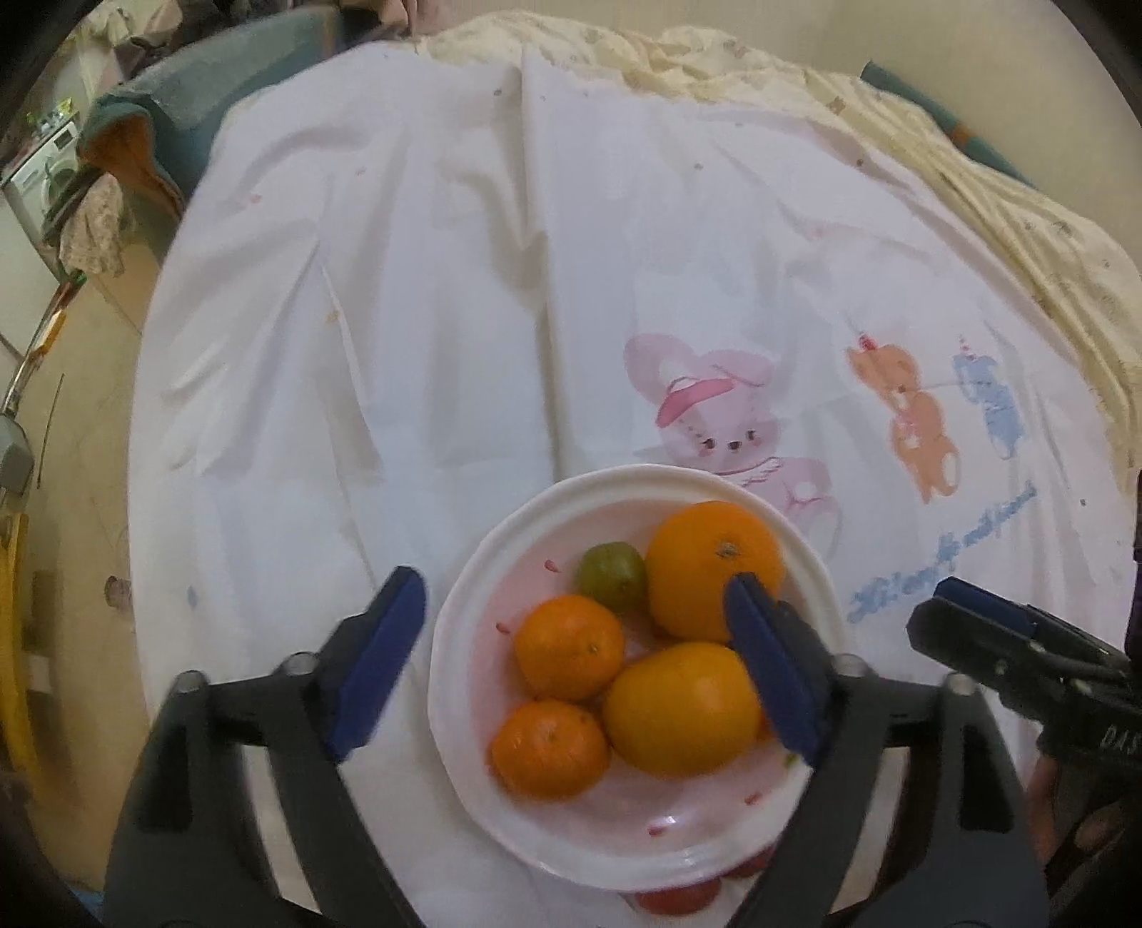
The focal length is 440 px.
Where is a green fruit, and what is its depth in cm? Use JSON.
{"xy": [612, 572], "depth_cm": 17.8}
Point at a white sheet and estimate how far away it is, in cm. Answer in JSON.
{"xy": [437, 291], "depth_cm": 24.2}
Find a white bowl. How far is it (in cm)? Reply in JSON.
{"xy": [640, 832], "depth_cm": 14.0}
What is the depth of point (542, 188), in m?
0.257
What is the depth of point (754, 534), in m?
0.169
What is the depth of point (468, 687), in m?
0.155
